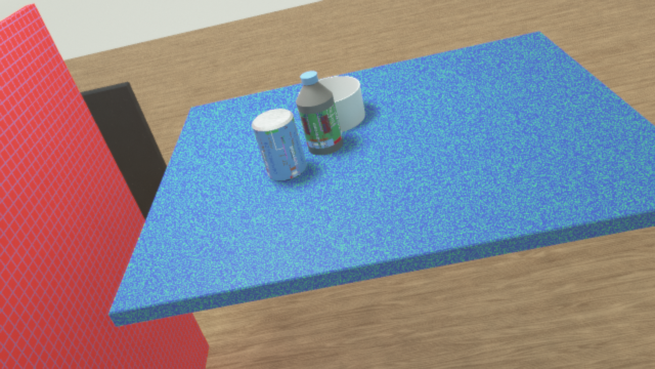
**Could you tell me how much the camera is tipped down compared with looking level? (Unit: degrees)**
~33°

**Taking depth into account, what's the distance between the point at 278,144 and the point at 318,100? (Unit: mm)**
~109 millimetres

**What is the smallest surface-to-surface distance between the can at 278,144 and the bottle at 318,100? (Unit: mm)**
~26 millimetres

